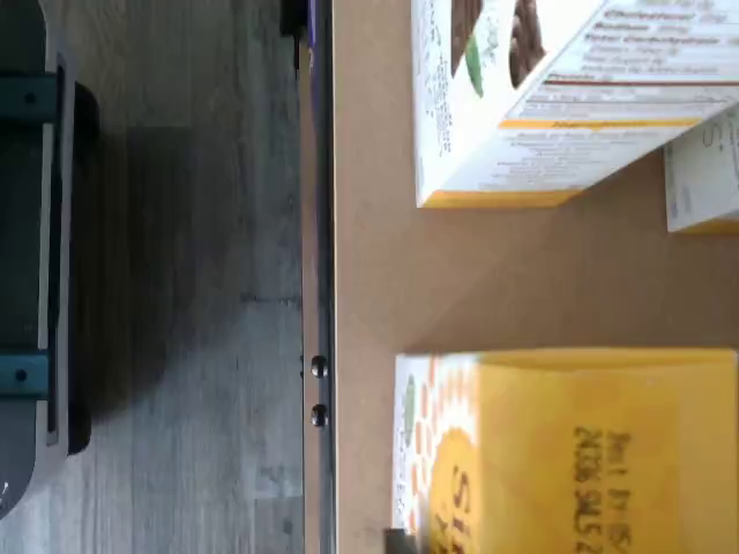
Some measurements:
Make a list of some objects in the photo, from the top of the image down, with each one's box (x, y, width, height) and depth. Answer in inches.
1. white and yellow box: [411, 0, 328, 208], 5.6 in
2. gray plastic cart: [0, 0, 98, 518], 23.5 in
3. white and yellow box: [665, 108, 74, 126], 9.3 in

